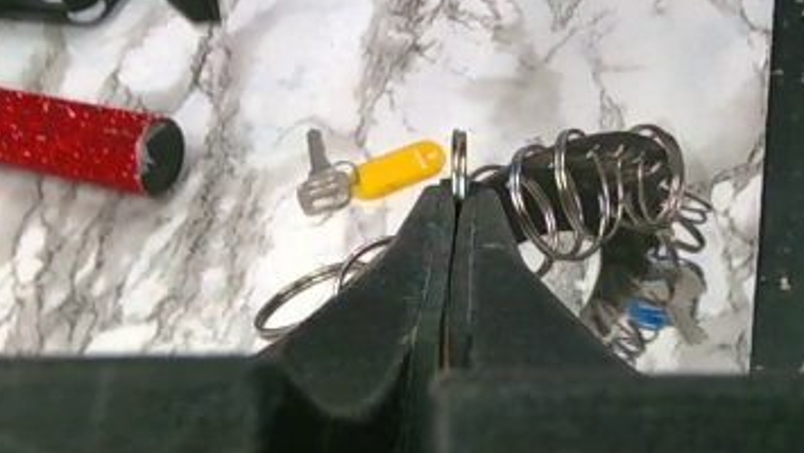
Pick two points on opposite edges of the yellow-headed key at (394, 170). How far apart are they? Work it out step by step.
Real span ≈ 4.7 cm
Opposite edges: (353, 188), (443, 151)
Span in the image = √((443 − 353)² + (188 − 151)²) = 97 px
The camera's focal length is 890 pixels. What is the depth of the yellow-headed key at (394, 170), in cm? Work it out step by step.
Depth = focal length × real span / span in the image = 890 × 4.7 / 97 = 43.1 cm
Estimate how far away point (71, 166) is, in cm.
42.2
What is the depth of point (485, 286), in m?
0.100
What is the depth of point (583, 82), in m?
0.461
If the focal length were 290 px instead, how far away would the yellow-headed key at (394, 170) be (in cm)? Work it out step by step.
Depth = focal length × real span / span in the image = 290 × 4.7 / 97 = 14.1 cm
